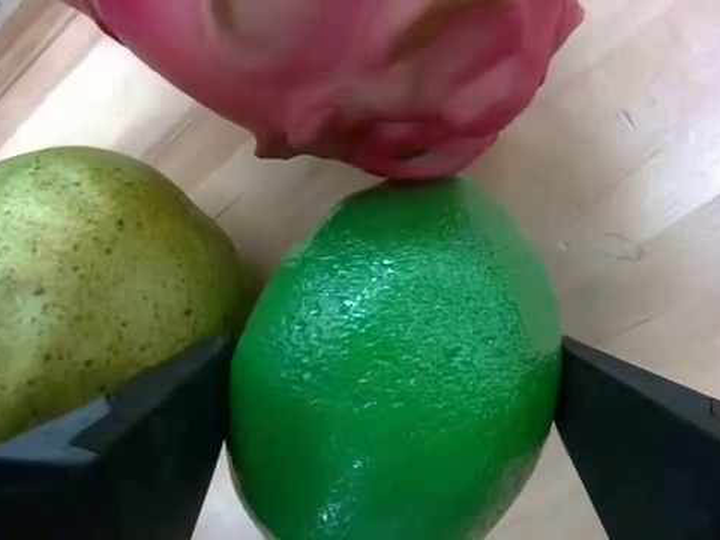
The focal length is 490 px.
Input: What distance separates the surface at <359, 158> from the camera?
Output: 93 mm
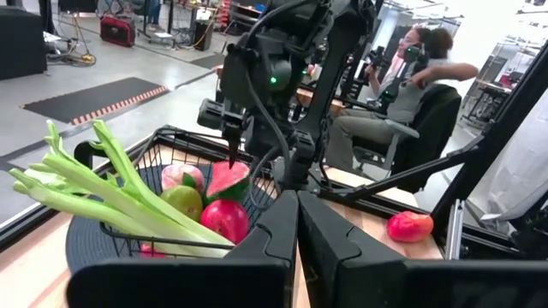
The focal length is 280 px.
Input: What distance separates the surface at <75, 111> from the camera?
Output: 2428 mm
